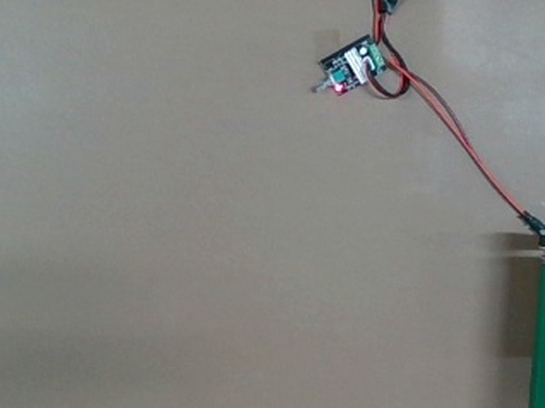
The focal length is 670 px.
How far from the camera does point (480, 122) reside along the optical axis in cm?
59.3

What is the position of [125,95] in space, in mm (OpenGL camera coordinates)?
(-129, 96, -599)

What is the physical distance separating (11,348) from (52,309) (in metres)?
0.054

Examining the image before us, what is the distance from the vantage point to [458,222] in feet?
1.970

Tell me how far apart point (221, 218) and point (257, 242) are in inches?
1.54

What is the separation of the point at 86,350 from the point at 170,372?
0.079 m

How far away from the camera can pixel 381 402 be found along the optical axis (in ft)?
2.019

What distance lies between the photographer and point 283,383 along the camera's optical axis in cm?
61.6

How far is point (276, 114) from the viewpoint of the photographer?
1.957ft

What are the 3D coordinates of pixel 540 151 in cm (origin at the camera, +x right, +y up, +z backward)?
(24.5, 4.8, -59.3)

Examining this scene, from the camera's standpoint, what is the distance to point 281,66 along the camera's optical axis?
23.35 inches

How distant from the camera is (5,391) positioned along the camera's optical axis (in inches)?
24.49

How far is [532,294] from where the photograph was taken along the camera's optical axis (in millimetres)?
604

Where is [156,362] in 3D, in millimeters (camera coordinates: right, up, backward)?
(-106, -147, -617)

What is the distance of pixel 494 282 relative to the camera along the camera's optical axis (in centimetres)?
60.4

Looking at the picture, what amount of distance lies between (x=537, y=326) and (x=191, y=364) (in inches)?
12.22

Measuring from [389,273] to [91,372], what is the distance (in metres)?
0.290

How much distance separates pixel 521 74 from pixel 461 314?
22.6 cm
